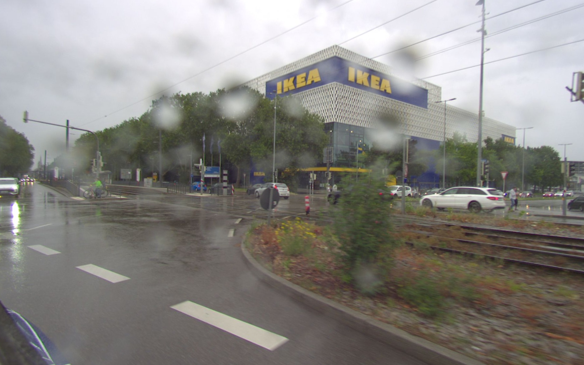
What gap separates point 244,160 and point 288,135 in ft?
42.7

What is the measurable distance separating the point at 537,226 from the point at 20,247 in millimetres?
15353

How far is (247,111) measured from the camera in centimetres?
6357

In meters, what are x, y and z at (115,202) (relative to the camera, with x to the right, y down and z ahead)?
(-12.09, 1.33, 22.38)

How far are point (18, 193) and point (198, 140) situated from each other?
4972cm

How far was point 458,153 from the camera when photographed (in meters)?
72.8

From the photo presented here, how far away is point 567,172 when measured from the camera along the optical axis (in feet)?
65.0

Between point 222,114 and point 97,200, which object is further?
point 222,114

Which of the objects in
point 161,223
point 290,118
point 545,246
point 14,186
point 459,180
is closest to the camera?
point 545,246

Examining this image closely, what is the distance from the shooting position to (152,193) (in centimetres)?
4061

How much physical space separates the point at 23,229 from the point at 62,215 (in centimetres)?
431

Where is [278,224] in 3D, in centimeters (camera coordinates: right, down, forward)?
(-44, 130, 1060)

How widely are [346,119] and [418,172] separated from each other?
2281 centimetres

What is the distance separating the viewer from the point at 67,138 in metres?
42.2

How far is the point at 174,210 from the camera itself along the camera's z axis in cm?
1699

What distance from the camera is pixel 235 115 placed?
208ft

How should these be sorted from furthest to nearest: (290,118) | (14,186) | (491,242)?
(290,118) > (14,186) > (491,242)

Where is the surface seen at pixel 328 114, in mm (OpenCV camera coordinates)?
(8355, -15011, 73879)

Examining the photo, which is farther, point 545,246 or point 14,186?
point 14,186

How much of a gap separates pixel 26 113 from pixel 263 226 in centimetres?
2551

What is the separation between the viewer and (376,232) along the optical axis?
9.92 meters

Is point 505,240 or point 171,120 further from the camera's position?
point 171,120

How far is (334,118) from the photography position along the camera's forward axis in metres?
72.5
